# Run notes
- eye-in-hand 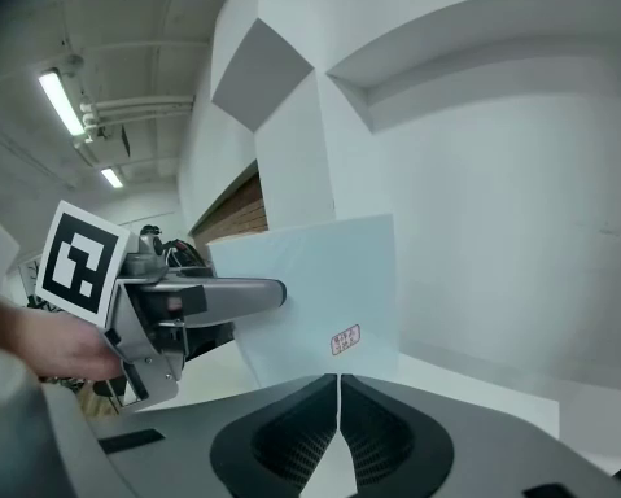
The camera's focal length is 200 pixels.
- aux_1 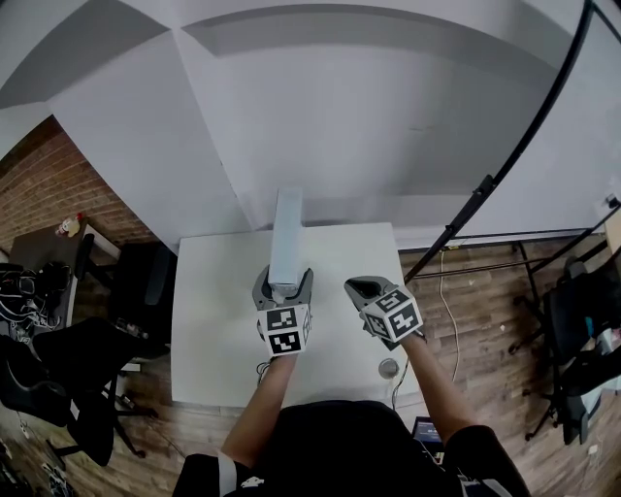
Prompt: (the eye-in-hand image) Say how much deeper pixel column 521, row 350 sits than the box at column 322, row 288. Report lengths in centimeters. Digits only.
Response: 8.3

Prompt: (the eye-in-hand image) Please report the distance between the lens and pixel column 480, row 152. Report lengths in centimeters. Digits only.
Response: 32.8

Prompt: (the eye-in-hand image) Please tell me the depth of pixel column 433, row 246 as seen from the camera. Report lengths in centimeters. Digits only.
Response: 46.3

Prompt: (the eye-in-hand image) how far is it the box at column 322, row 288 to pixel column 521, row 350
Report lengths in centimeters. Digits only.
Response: 56.5

